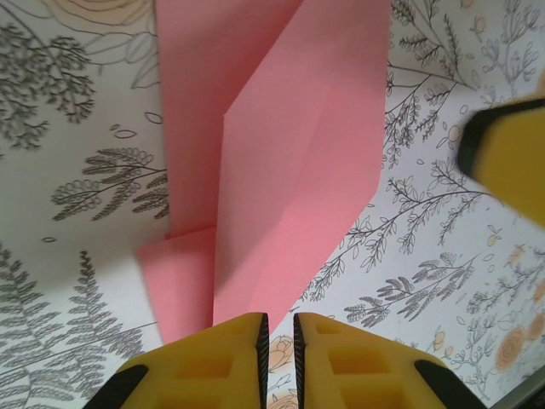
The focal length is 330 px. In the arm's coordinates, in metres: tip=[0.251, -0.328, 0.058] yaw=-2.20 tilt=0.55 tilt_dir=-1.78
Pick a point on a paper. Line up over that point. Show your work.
Paper: at (281, 153)
Where the gripper would land: (226, 270)
Offset right in the picture ≈ 0.025 m
Offset up in the picture ≈ 0.044 m
Picture right, in the arm's axes = (cos(yaw), sin(yaw)) = (cos(-2.20), sin(-2.20)) = (-0.589, -0.808)
Picture up, in the arm's axes = (-sin(yaw), cos(yaw)) = (0.808, -0.589)
Move = offset right · picture right + offset up · picture up = 0.025 · (-0.589, -0.808) + 0.044 · (0.808, -0.589) = (0.021, -0.046) m
Target = tip + move = (0.251, -0.328) + (0.021, -0.046) = (0.272, -0.374) m
Distance to move = √(0.021² + (-0.046)²) = 0.051 m
Lined up to begin with (within 0.02 m)? 0.051 ≥ 0.02, so no
